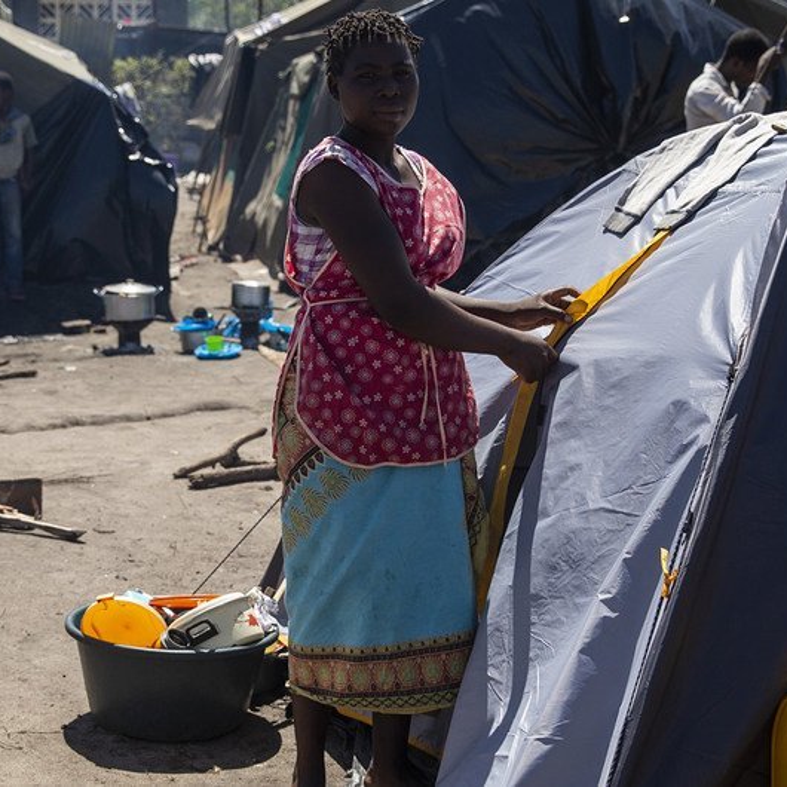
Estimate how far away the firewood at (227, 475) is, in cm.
683.8
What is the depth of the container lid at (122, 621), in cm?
405.9
